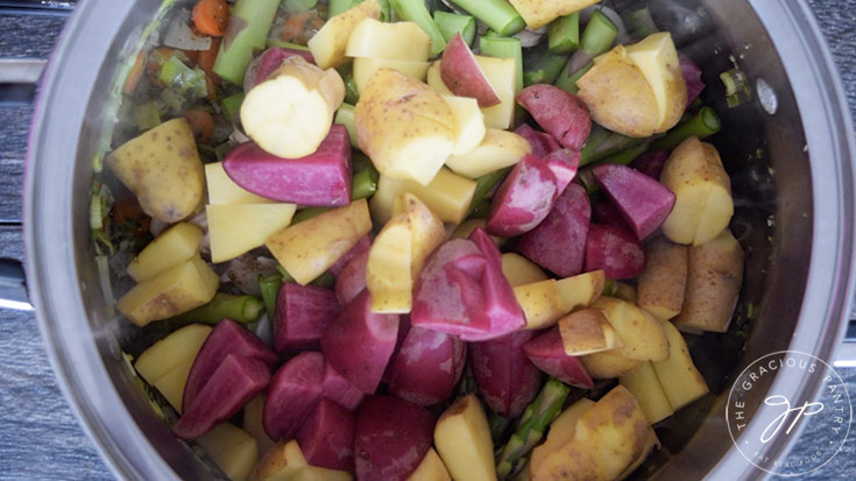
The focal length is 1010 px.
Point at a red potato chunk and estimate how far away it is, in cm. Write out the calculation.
Pixel: (296, 172)
Edges: (224, 169), (351, 172)
Size in pixels = sqrt((351 - 224)**2 + (172 - 169)**2) = 127 px
Physical size ~ 4.1 cm
Depth = focal length * physical size / size in pixels = 1010 * 4.1 / 127 = 32.6 cm
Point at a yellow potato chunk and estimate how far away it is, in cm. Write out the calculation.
Pixel: (404, 127)
Edges: (374, 75), (433, 177)
Size in pixels = sqrt((433 - 374)**2 + (177 - 75)**2) = 118 px
Physical size ~ 3.7 cm
Depth = focal length * physical size / size in pixels = 1010 * 3.7 / 118 = 31.7 cm
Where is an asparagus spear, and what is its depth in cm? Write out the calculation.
Pixel: (532, 425)
Edges: (497, 475), (561, 383)
Size in pixels = sqrt((561 - 497)**2 + (475 - 383)**2) = 112 px
Physical size ~ 3.9 cm
Depth = focal length * physical size / size in pixels = 1010 * 3.9 / 112 = 35.2 cm
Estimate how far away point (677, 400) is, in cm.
34.8
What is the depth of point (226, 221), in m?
0.339
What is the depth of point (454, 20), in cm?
35.8
